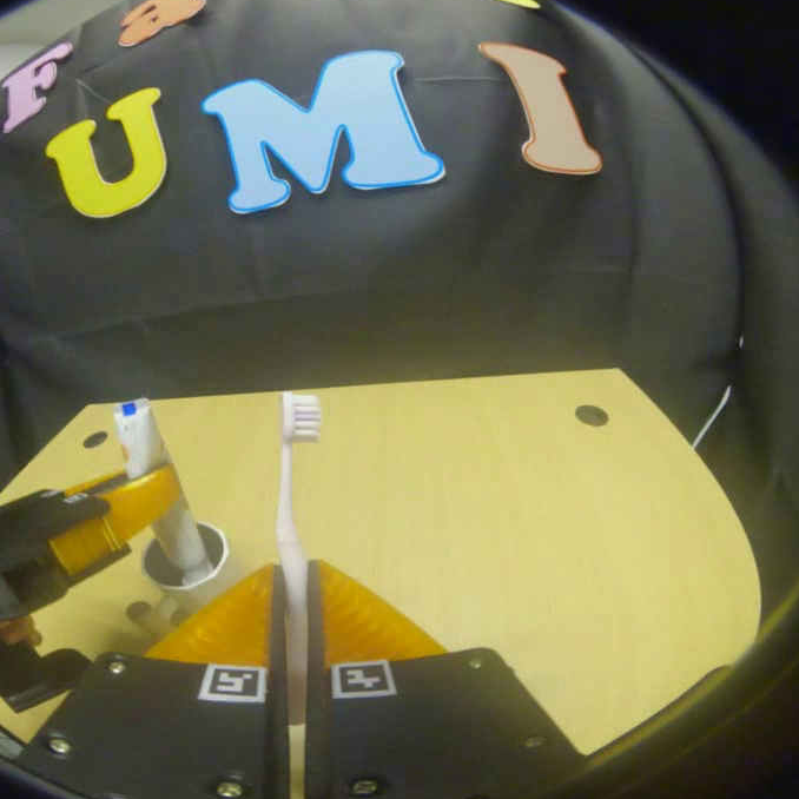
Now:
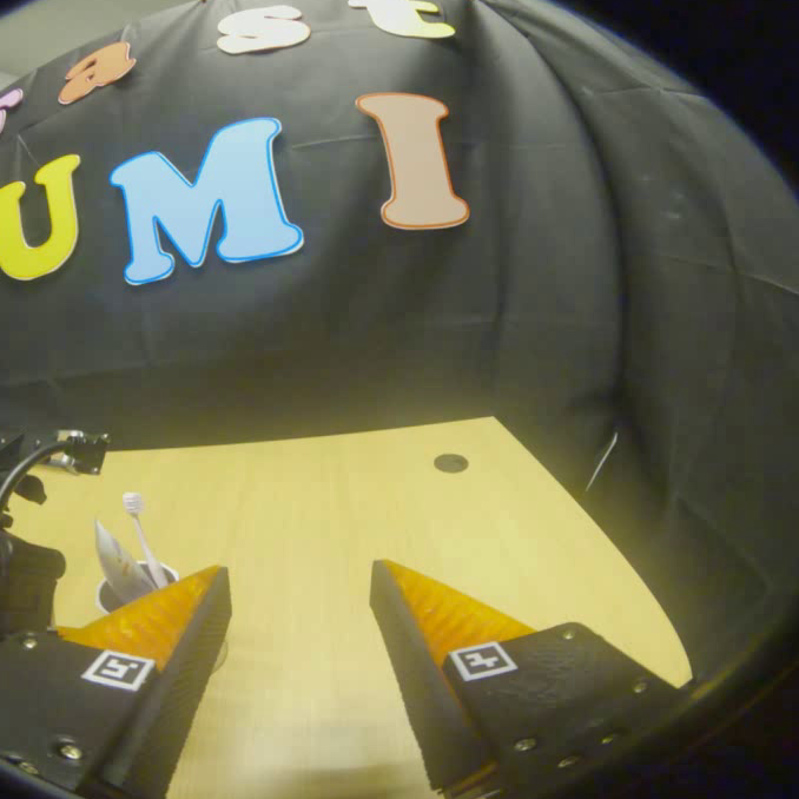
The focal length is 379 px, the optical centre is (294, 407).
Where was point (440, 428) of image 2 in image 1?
[576, 377]
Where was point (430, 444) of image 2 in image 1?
[570, 394]
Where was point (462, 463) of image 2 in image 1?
[602, 416]
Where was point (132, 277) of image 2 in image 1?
[238, 205]
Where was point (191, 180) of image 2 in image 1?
[305, 106]
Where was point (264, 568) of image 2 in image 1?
[434, 528]
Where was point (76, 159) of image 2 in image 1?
[155, 92]
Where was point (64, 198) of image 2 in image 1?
[146, 131]
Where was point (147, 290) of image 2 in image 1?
[258, 219]
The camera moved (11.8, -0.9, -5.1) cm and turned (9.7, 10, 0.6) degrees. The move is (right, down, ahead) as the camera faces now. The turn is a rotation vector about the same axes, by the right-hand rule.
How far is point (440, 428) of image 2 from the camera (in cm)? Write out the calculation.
In image 1: (576, 377)
Lens distortion: too large to triangulate
Estimated depth ~ 66.1 cm
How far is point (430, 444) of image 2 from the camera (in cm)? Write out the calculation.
In image 1: (570, 394)
Lens distortion: too large to triangulate
Estimated depth ~ 60.7 cm
